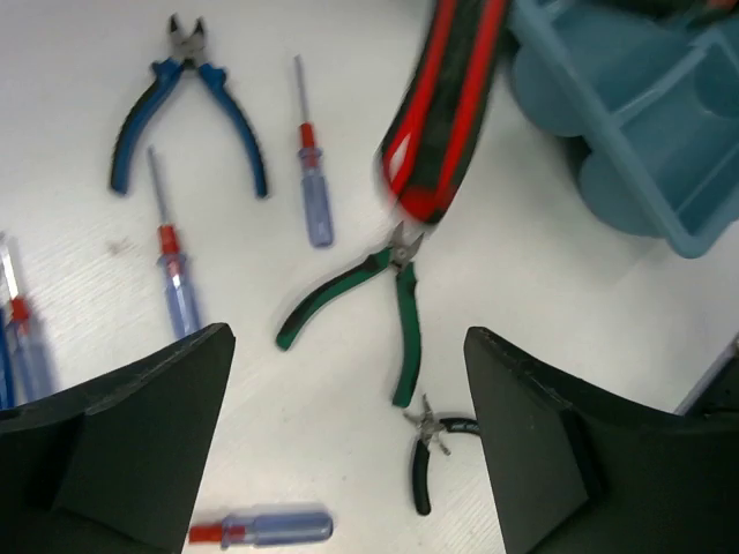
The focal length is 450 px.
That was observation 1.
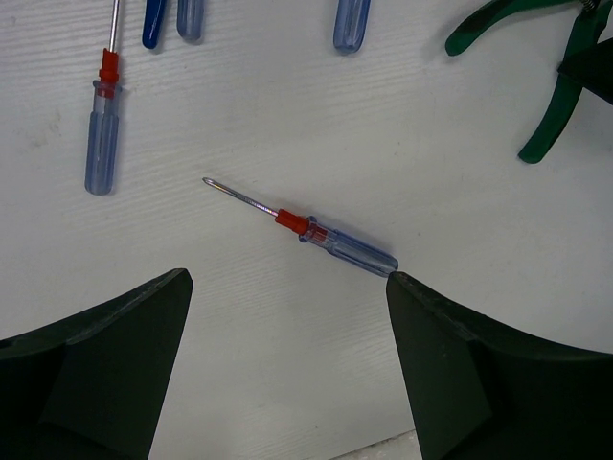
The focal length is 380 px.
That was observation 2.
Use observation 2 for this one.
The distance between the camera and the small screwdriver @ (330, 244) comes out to 27.1 cm.
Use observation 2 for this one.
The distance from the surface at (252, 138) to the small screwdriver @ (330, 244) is 9.2 cm.
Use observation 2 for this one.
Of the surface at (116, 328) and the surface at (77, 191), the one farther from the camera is the surface at (77, 191).
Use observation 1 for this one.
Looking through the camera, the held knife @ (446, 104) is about 19.6 cm away.
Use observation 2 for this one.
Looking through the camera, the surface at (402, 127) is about 27.2 cm away.
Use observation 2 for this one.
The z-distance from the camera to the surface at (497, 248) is 31.7 cm.
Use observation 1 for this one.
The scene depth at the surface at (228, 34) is 37.0 cm.
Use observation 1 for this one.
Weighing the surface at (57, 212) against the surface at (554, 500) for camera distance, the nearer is the surface at (554, 500).
